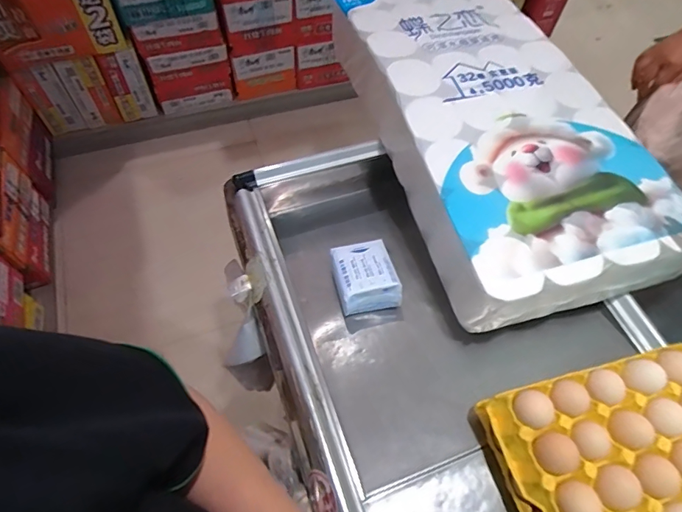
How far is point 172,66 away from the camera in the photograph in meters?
1.63

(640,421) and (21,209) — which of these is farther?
(21,209)

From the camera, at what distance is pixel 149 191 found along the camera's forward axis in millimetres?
1706

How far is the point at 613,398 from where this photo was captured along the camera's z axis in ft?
1.75

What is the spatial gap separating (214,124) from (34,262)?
35.74 inches

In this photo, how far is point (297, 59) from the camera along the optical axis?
1764 millimetres

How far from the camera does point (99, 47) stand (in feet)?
4.92

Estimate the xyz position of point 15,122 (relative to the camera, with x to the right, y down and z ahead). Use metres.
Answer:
(-1.065, -0.437, 1.414)

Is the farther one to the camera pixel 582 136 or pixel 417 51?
pixel 417 51

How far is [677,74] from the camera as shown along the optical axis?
2.483 ft

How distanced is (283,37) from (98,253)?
1127 mm

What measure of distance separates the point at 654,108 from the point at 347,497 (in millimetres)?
817

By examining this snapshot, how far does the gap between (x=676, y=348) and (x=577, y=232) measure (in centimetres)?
19.1

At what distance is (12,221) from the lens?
4.138ft

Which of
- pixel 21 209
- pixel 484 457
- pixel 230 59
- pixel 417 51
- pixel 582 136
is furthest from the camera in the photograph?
pixel 230 59

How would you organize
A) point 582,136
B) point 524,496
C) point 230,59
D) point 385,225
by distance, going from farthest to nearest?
point 230,59, point 385,225, point 582,136, point 524,496

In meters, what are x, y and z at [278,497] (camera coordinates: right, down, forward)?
(-0.053, 0.202, 0.374)

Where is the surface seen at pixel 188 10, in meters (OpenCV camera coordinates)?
(-0.520, -0.835, 1.460)

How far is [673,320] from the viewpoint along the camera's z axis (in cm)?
84.5

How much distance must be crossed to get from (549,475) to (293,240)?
20.96 inches

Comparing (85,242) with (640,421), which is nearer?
(640,421)

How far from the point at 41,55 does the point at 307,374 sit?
153.5 centimetres

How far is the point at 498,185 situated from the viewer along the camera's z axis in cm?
61.9
